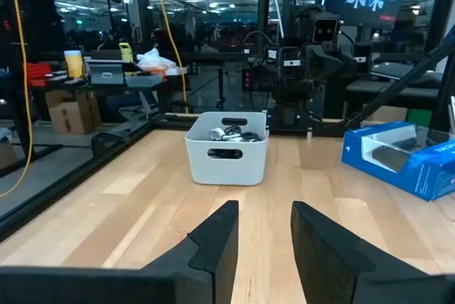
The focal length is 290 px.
Operator: What's the sideways correction so the jaws line up with the box at pixel (429, 161)?
Robot: Close to 280 mm right.
Operator: If I'm looking through this camera, how far away is the box at pixel (429, 161)?
Robot: 438 mm from the camera.
